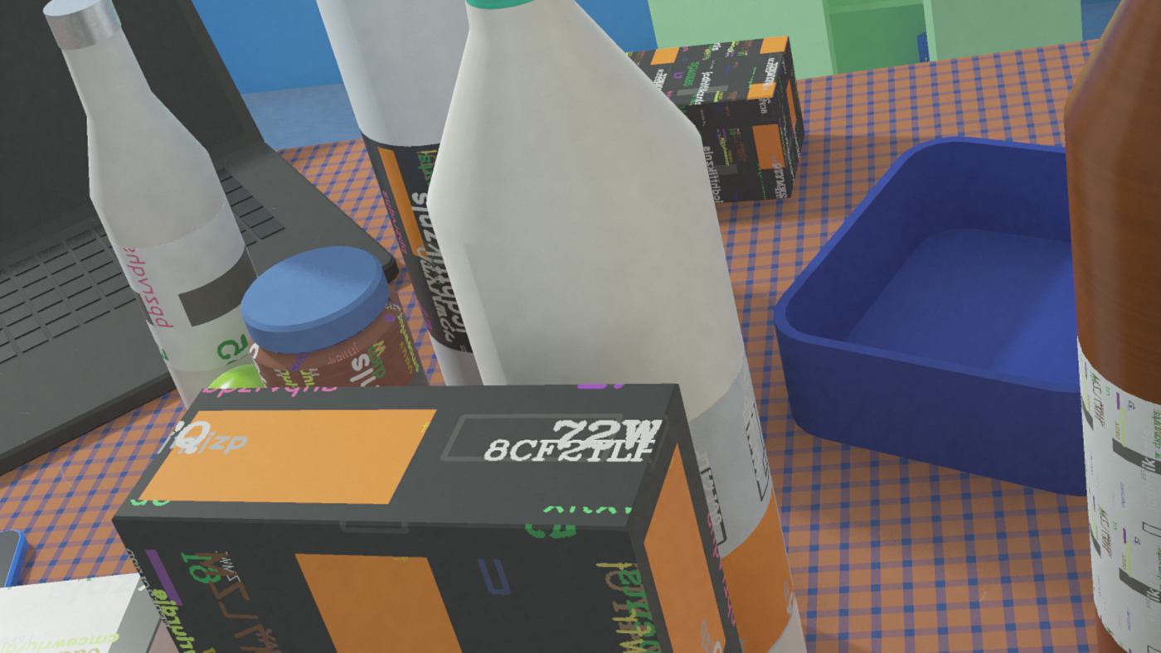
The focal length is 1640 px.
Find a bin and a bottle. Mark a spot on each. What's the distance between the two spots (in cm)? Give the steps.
Bin: at (951, 295), depth ≈ 80.4 cm
Bottle: at (157, 203), depth ≈ 77.5 cm
Offset across the image ≈ 38.3 cm
Depth offset = 80.4 - 77.5 = 2.9 cm
Straight-line distance = √(offset across the image² + depth offset²) = √(38.3² + 2.9²) = 38.4 cm
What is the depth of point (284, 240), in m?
0.981
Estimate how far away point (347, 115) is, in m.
3.364
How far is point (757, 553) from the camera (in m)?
0.568
